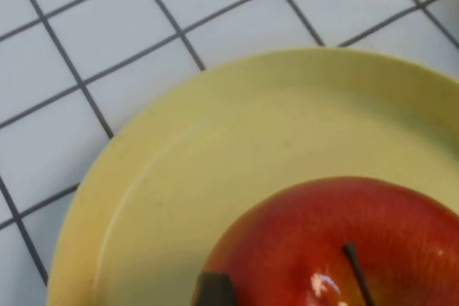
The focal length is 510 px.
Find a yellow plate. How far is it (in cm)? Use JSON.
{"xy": [266, 123], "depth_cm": 21.0}
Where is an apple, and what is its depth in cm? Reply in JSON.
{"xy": [344, 266], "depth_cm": 10.3}
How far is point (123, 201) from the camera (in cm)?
20.4
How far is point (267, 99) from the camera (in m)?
0.212
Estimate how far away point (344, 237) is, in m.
0.105
